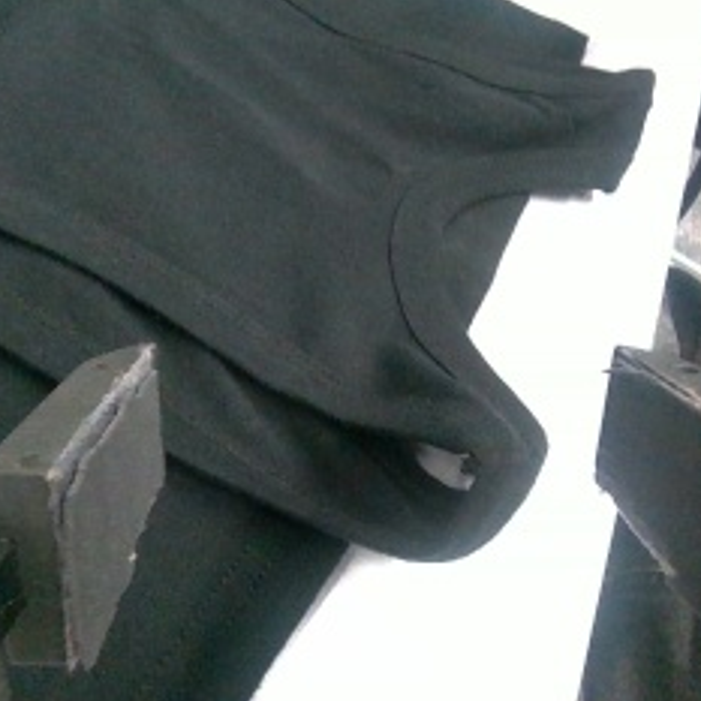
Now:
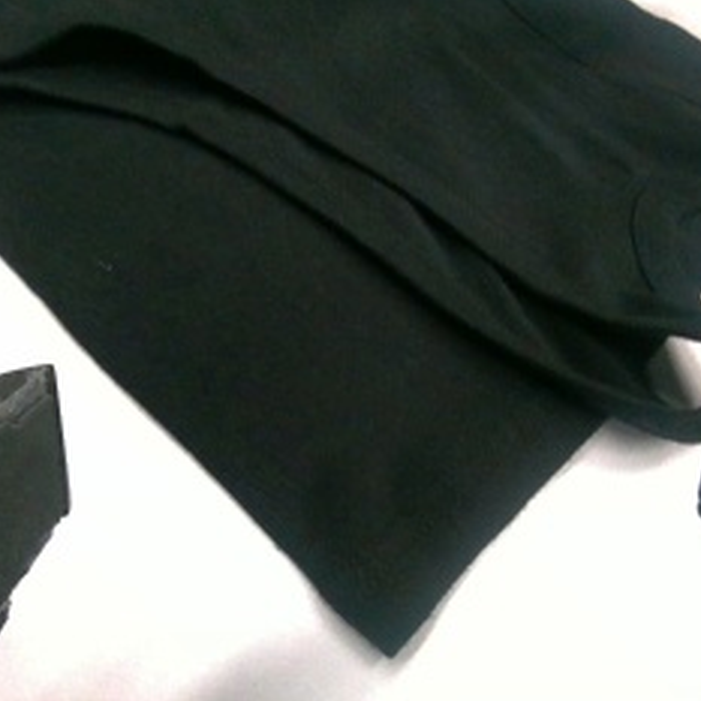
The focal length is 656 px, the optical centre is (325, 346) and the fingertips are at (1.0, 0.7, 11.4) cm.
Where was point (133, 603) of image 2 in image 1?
out of view
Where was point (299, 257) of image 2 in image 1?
out of view
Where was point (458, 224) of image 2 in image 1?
[170, 306]
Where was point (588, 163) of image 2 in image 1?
[341, 170]
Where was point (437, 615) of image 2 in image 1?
out of view
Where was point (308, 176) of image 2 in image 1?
out of view
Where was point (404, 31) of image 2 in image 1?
[100, 24]
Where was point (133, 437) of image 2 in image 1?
out of view
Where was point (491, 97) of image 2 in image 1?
[217, 102]
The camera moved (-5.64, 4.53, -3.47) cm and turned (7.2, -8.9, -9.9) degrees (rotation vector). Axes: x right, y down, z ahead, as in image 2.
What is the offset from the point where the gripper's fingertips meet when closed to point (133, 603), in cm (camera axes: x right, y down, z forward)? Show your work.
In image 1: out of view, so can't triangulate
Estimated depth ~ 12.8 cm
Right of the camera = (x - centre x) * depth / focal length = (133 - 325) * 12.8 / 656 = -3.7 cm
Down from the camera = (y - centre y) * depth / focal length = (603 - 346) * 12.8 / 656 = 5.0 cm
From the fingertips = (right, down, depth) - fingertips = (-3.7, 5.0, 12.8) - (1.0, 0.7, 11.4) = (-4.7, 4.3, 1.4) cm
Between the fingers? no
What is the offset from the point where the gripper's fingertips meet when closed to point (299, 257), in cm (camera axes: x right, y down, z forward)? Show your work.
In image 1: out of view, so can't triangulate
Estimated depth ~ 18.9 cm
Right of the camera = (x - centre x) * depth / focal length = (299 - 325) * 18.9 / 656 = -0.7 cm
Down from the camera = (y - centre y) * depth / focal length = (257 - 346) * 18.9 / 656 = -2.6 cm
From the fingertips = (right, down, depth) - fingertips = (-0.7, -2.6, 18.9) - (1.0, 0.7, 11.4) = (-1.7, -3.3, 7.5) cm
Between the fingers? no
